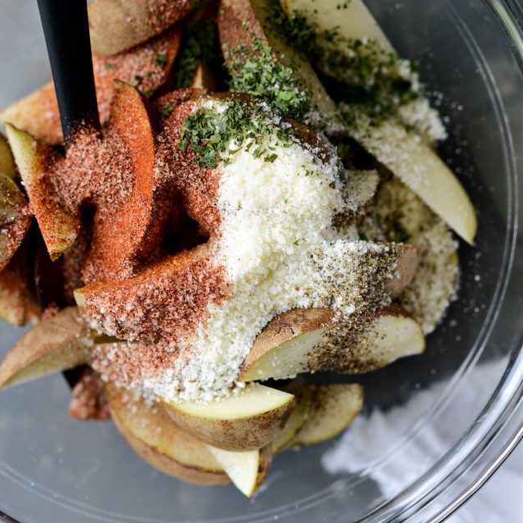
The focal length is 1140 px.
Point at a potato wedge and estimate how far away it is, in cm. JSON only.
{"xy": [388, 136], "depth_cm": 39.3}
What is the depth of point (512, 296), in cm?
41.8
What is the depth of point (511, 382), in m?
0.410
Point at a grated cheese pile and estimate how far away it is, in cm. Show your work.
Position in the image: (276, 263)
Edge pixels: (187, 397), (340, 164)
Size in pixels = √((340 - 187)² + (397 - 164)²) = 279 px
Real size ≈ 8.6 cm
Depth = focal length · real size / size in pixels = 1140 · 8.6 / 279 = 35.1 cm
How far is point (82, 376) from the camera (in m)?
0.404
